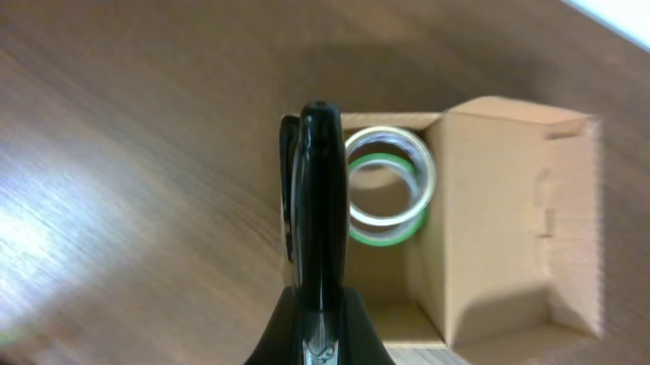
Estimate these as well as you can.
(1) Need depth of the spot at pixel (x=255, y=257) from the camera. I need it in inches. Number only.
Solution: 15.0
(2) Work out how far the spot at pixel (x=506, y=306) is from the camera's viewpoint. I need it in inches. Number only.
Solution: 12.2
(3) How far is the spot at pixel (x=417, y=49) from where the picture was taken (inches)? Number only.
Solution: 14.9
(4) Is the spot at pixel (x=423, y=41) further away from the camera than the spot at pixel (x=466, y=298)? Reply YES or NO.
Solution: YES
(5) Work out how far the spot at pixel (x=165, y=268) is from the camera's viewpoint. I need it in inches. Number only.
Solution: 15.3
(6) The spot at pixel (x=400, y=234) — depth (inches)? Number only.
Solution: 12.7
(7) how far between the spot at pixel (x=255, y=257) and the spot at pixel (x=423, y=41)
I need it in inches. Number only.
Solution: 12.4
